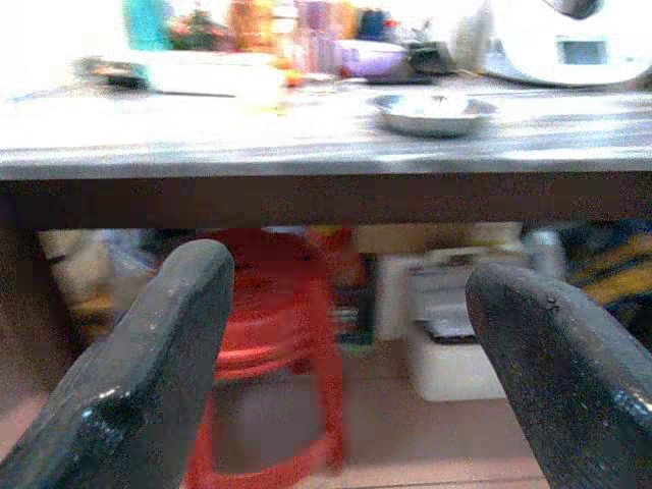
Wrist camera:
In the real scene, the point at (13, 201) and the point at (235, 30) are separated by 62.6 centimetres, point to point.
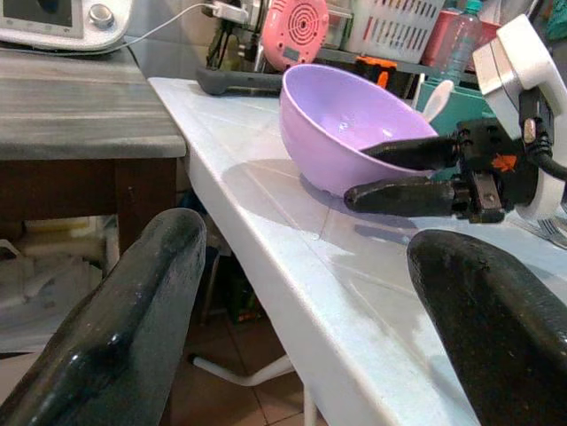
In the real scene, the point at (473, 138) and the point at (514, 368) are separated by 18.0 centimetres, point to point.
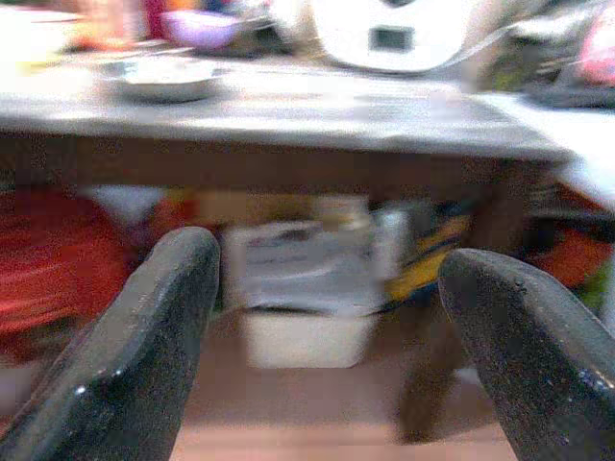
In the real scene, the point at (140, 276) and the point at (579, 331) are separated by 7.8 centimetres, point to point.
